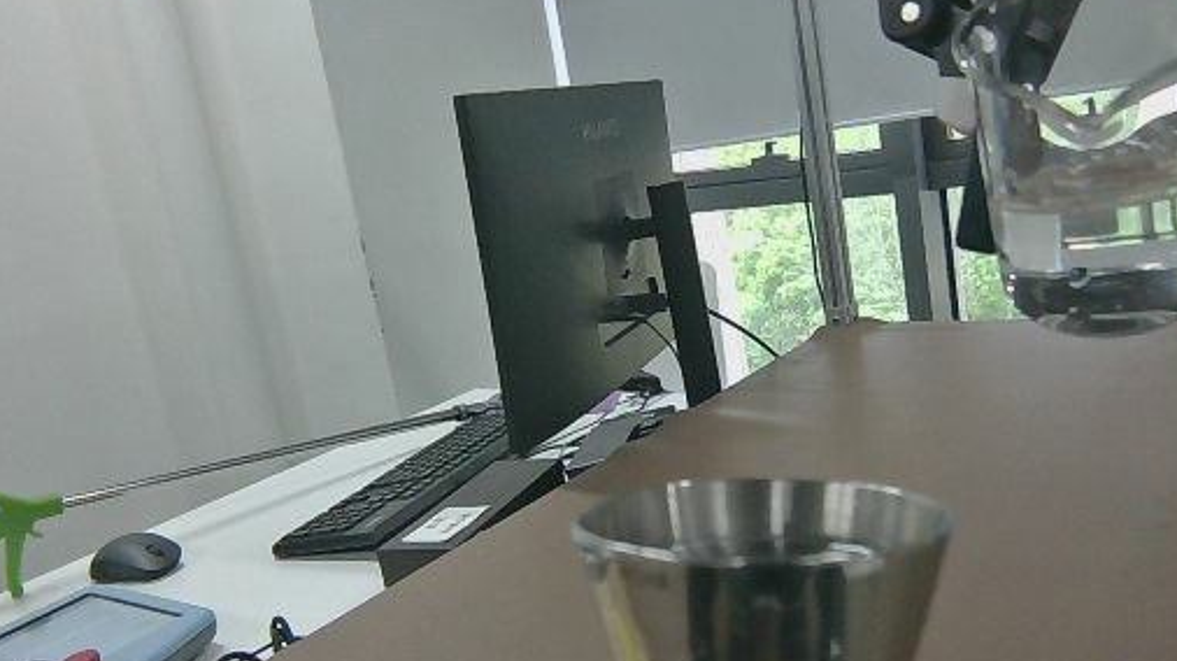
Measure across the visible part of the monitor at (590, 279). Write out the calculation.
Real size: about 31.4 cm
Endpoints: (557, 90), (611, 392)
Size in pixels = sqrt((611 - 557)^2 + (392 - 90)^2) = 307 px
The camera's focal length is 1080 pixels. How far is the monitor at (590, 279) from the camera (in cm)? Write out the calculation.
Distance from the camera = focal length * real size / size in pixels = 1080 * 31.4 / 307 = 110.5 cm
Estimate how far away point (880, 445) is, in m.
0.932
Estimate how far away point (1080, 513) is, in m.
0.737
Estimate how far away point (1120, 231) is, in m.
0.221
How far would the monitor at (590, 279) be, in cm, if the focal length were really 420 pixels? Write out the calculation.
Distance from the camera = focal length * real size / size in pixels = 420 * 31.4 / 307 = 43.0 cm
